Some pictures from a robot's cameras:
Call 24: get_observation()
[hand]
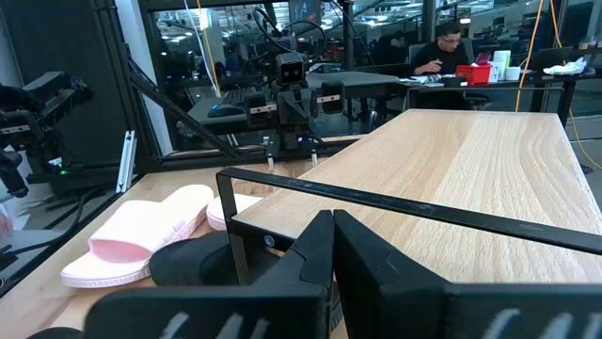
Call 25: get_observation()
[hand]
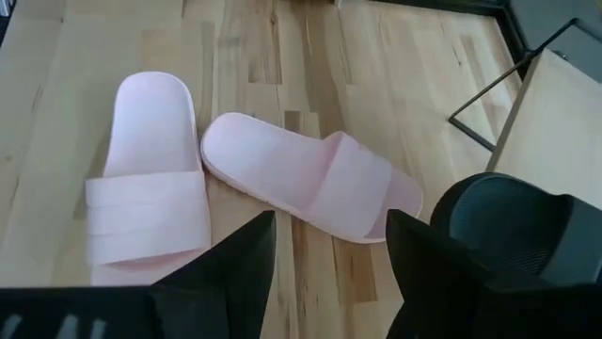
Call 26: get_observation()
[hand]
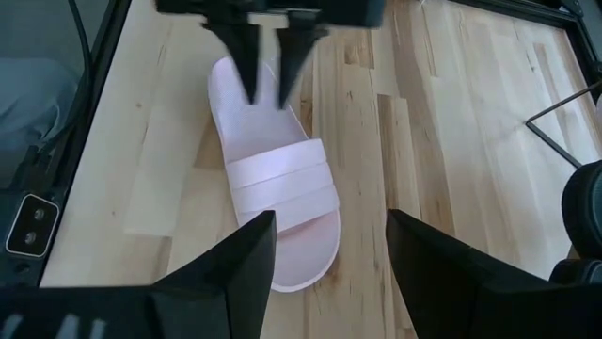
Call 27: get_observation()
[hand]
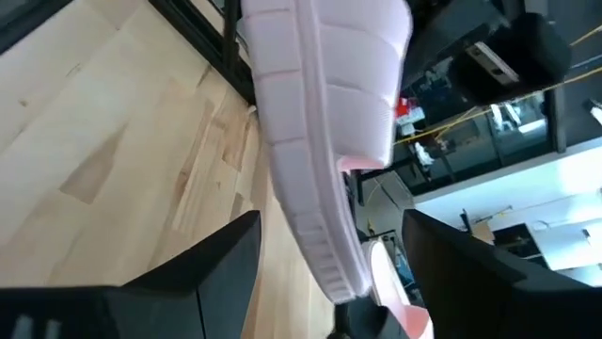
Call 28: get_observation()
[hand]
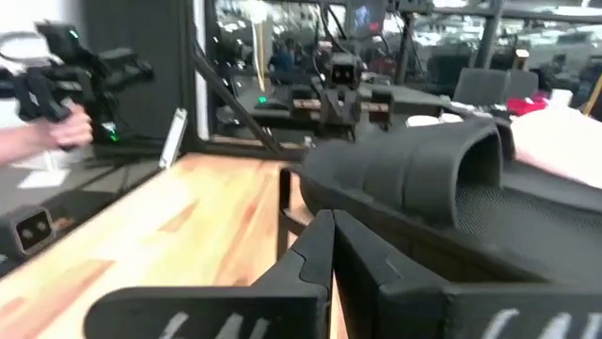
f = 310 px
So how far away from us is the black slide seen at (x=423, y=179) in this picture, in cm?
14.7 cm
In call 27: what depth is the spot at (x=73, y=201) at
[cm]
30.0 cm
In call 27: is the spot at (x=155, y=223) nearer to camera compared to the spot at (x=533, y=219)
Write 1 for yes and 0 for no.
1
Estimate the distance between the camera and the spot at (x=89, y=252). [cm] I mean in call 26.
26.1 cm
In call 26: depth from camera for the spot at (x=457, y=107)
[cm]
43.2 cm
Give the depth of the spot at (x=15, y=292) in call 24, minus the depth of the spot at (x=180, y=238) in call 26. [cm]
8.5 cm
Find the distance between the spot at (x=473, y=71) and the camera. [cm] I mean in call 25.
49.0 cm
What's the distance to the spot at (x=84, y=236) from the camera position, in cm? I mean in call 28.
40.4 cm
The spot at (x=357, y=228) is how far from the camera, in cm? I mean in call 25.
30.7 cm
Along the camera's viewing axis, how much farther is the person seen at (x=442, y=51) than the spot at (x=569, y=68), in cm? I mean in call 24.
68.2 cm
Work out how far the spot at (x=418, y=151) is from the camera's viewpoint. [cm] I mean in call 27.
312.3 cm
